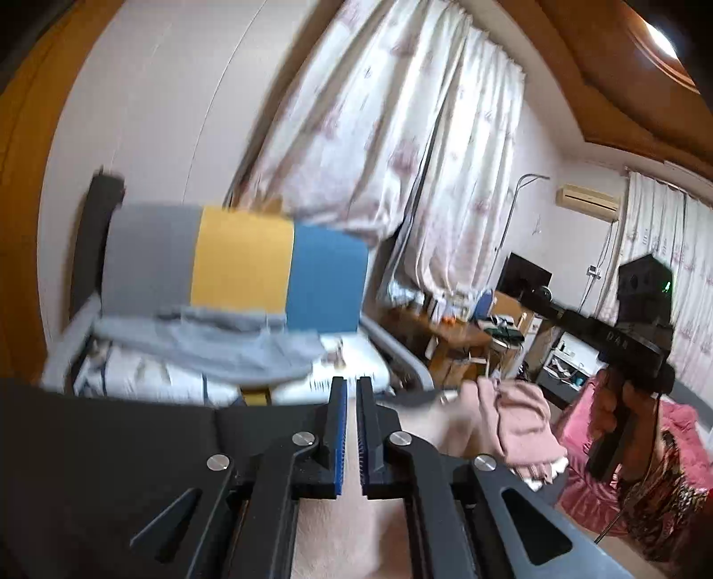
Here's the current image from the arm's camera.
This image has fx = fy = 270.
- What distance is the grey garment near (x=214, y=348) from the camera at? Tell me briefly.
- I'd say 0.778 m.
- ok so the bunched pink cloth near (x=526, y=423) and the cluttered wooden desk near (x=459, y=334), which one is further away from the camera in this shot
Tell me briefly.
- The cluttered wooden desk lies farther out.
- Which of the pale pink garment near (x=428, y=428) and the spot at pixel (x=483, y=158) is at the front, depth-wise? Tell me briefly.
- The pale pink garment near (x=428, y=428) sits closer.
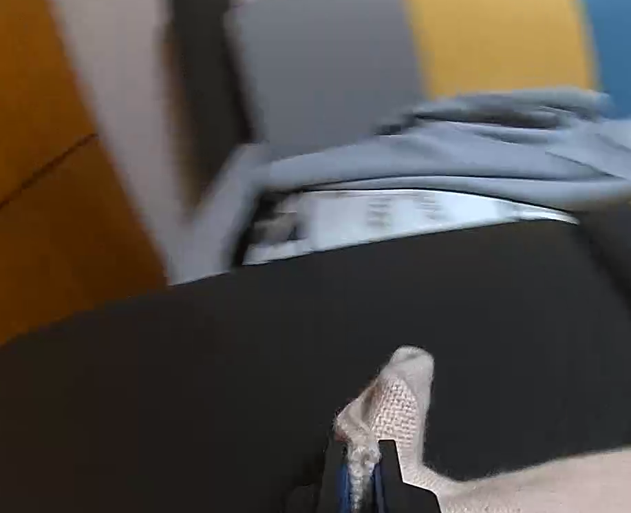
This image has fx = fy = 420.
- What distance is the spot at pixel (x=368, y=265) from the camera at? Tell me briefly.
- I'd say 0.408 m.
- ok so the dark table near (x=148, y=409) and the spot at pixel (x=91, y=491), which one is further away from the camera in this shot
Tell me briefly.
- The dark table near (x=148, y=409) lies farther out.
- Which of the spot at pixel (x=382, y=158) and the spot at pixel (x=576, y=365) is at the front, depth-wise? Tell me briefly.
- The spot at pixel (x=576, y=365) sits closer.
